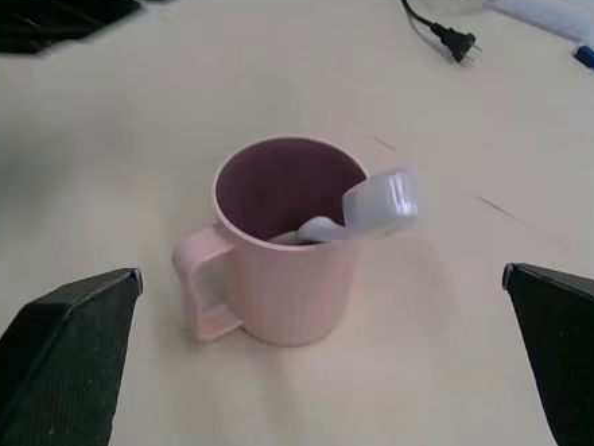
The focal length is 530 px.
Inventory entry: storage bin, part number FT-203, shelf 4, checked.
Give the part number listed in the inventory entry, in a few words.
Part number FT-203
If you measured from the camera, would the mug at [282, 259] or pixel [115, 280] be closer?
pixel [115, 280]
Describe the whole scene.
A pink mug with a handle stands on a pale surface, holding a white object with a translucent cap-like end that leans out over the rim. A black power plug on a cord lies further back, and a dark, blurry shape is at the top left. Two dark gripper fingers are visible at the left and right edges.
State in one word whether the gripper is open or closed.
Open
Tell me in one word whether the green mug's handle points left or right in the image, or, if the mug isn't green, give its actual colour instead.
Pink
